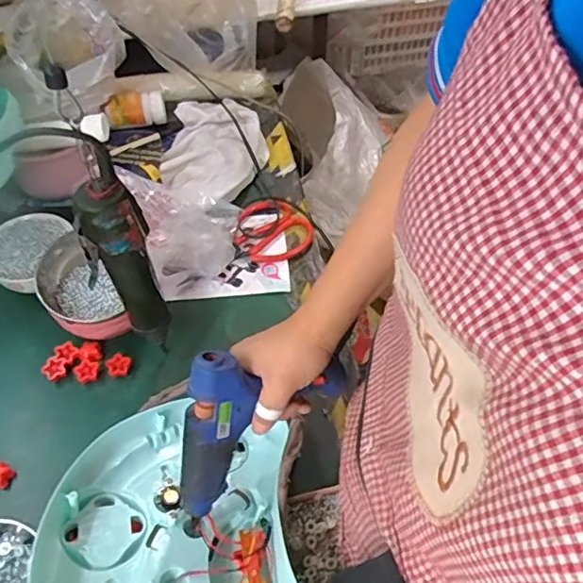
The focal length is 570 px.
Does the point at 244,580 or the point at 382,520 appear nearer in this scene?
the point at 382,520

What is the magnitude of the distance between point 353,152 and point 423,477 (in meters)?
0.858

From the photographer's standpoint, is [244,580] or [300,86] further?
[300,86]

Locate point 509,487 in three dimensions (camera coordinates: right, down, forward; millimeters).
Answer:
(70, 62, 182)

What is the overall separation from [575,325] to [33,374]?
2.056ft

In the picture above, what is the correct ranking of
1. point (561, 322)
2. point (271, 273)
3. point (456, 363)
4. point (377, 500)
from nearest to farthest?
point (561, 322)
point (456, 363)
point (377, 500)
point (271, 273)

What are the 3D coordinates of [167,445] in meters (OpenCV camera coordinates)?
(-0.121, 0.150, 0.556)

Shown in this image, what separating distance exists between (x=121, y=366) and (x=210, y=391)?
0.230 meters

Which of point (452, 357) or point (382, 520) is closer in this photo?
point (452, 357)

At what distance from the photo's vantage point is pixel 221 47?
92.6 cm

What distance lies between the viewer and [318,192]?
103.8 centimetres

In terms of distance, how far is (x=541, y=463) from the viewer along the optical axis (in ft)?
0.534

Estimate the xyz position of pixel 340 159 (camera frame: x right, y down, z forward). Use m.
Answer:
(0.087, -0.236, 1.023)

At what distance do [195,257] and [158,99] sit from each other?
1.092 feet

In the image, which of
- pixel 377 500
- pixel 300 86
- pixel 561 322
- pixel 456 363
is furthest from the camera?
pixel 300 86

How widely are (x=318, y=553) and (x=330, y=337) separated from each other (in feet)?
0.690

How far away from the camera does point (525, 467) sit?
17.0 cm

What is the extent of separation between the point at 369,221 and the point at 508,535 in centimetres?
27.9

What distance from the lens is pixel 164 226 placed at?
686 millimetres

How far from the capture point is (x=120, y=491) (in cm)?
51.4

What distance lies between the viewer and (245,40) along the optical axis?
2.957 ft

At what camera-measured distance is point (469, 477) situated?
0.215 metres

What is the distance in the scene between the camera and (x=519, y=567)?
0.575 feet
